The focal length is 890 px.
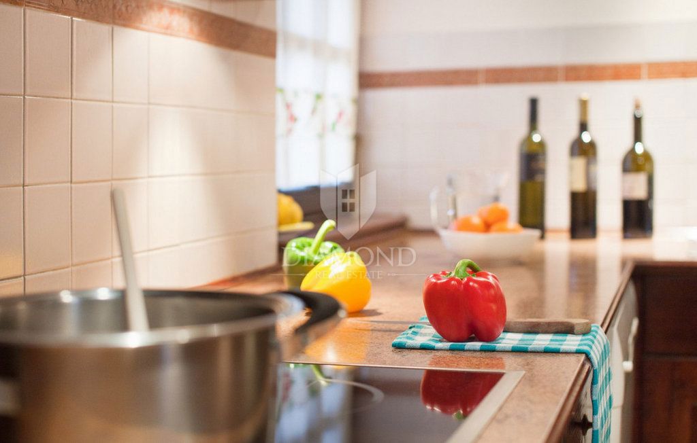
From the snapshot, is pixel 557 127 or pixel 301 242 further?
pixel 557 127

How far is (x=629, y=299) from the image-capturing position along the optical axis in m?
2.15

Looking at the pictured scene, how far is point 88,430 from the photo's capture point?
0.64 m

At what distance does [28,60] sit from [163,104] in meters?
0.43

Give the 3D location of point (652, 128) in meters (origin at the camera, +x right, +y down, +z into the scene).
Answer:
(1.05, -0.32, 3.07)

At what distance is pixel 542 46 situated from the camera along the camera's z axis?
316 cm

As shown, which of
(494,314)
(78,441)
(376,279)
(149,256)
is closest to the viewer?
(78,441)

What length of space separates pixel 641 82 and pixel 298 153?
48.6 inches

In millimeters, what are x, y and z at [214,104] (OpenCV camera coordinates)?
(-295, -256, 1947)

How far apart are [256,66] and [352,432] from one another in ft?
4.60

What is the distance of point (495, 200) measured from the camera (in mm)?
2627

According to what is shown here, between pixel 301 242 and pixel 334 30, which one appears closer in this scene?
pixel 301 242

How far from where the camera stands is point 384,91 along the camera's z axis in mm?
3350

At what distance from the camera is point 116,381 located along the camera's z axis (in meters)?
0.63

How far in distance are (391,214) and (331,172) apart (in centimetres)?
44

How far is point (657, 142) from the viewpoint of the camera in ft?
10.1

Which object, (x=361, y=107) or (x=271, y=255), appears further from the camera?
(x=361, y=107)

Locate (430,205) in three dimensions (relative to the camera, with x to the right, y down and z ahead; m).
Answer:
(0.31, -0.06, 3.31)

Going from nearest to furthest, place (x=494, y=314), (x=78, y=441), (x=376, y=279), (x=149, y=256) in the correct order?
1. (x=78, y=441)
2. (x=494, y=314)
3. (x=149, y=256)
4. (x=376, y=279)

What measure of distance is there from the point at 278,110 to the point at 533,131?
33.0 inches

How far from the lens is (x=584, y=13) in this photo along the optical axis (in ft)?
10.2

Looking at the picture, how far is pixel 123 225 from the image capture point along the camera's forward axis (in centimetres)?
73

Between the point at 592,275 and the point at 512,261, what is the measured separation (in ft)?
1.11
